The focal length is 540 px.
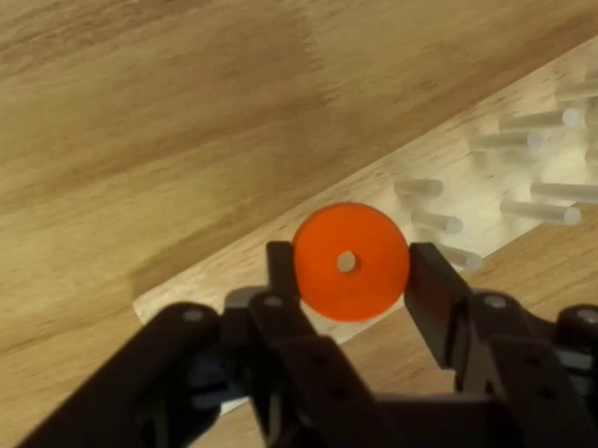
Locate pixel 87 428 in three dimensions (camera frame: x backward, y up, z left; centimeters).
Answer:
(-8.4, -3.3, 3.4)

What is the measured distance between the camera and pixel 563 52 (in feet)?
0.740

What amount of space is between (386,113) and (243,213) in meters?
0.068

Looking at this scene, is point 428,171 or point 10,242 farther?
point 428,171

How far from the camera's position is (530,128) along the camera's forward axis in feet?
0.643

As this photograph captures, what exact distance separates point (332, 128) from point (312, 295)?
0.236ft

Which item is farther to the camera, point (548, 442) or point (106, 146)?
point (106, 146)

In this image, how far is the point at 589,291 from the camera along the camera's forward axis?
0.782ft

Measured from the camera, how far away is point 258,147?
0.662ft

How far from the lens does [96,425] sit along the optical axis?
3.34 inches

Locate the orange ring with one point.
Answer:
(351, 297)

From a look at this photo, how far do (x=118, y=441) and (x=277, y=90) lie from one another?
147 millimetres

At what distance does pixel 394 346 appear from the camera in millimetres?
221

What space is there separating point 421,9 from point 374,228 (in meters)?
0.098

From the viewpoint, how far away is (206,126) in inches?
7.74

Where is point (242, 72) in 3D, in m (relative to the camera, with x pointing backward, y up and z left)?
(-0.198, 0.056, 0.021)

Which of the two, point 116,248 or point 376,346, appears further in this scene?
point 376,346

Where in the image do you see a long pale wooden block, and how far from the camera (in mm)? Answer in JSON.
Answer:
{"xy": [207, 278], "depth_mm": 191}

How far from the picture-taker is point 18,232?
18.5 cm
